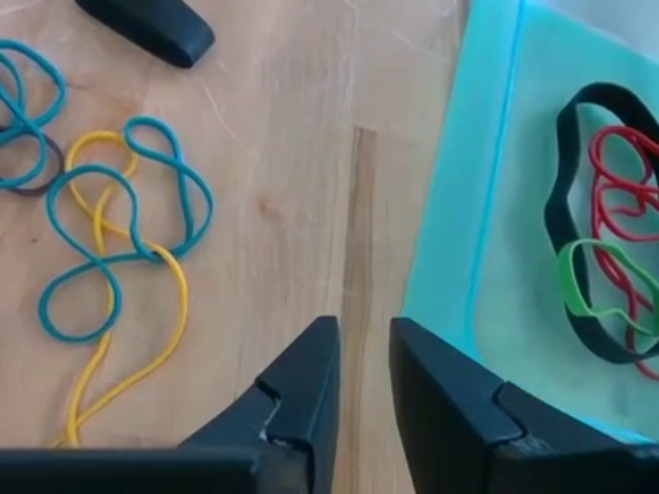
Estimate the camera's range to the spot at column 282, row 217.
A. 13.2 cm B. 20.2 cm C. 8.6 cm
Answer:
B
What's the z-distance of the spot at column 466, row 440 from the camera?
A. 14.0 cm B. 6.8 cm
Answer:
B
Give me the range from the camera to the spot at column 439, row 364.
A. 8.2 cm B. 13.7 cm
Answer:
A
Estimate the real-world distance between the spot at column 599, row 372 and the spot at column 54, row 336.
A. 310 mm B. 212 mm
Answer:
B
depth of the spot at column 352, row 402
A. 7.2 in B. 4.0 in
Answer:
A
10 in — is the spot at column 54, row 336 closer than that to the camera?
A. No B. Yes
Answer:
B
